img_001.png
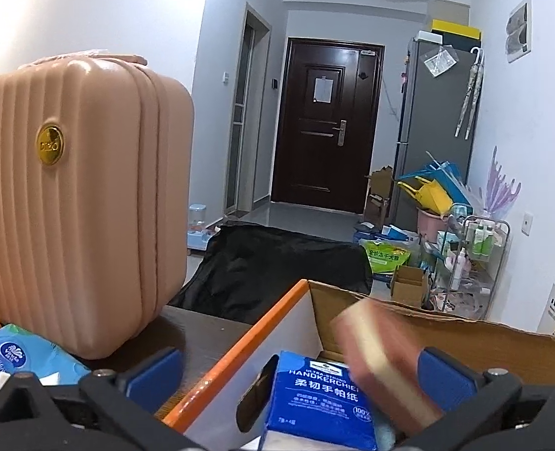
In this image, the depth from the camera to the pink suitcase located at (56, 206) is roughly 22 cm.
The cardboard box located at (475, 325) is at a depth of 26 cm.
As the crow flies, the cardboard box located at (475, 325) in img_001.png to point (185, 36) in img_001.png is 259 cm.
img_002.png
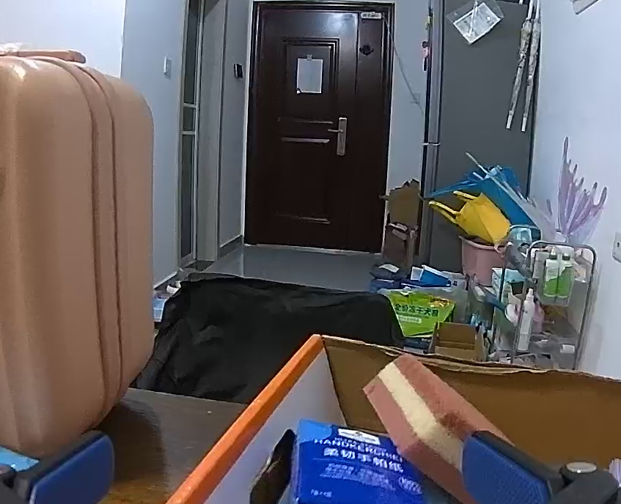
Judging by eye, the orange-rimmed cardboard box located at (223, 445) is 21 cm from the camera.
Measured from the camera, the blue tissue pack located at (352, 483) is 19 cm away.
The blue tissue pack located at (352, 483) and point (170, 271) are 317 cm apart.
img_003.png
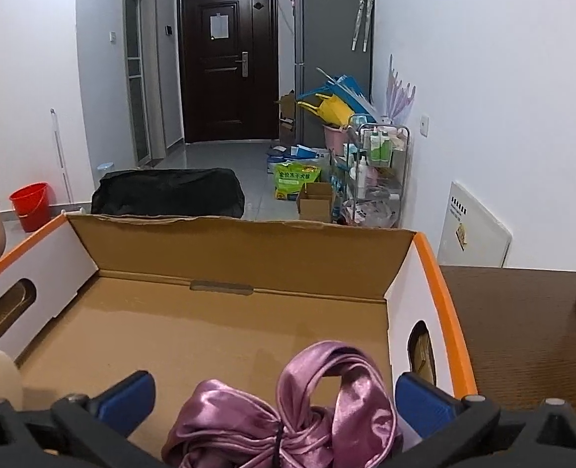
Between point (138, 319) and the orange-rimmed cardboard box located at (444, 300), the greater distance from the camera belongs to point (138, 319).
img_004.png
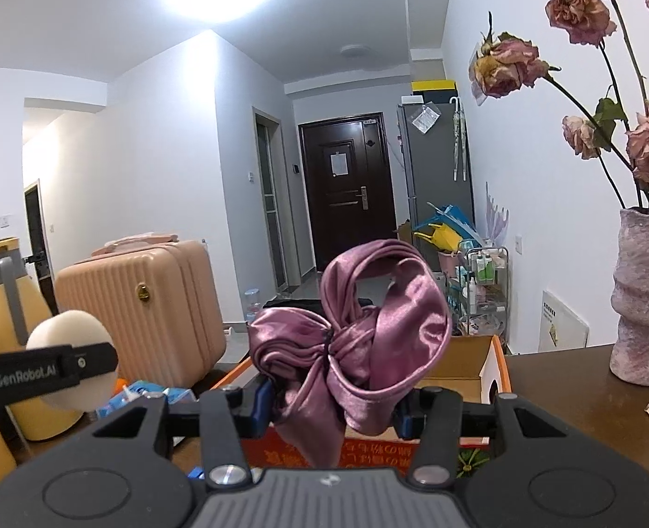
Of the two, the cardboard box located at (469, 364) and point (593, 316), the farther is point (593, 316).
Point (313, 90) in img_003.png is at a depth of 255 cm.
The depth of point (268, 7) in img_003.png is 368 cm.
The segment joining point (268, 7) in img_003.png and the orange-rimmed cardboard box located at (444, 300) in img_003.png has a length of 440 cm.
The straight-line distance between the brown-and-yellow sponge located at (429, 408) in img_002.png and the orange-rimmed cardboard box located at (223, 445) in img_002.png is 9 cm.
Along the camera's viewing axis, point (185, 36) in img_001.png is 228 cm out.
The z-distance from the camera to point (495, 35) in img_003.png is 82 cm.
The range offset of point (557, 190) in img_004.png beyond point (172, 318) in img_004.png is 57 cm.
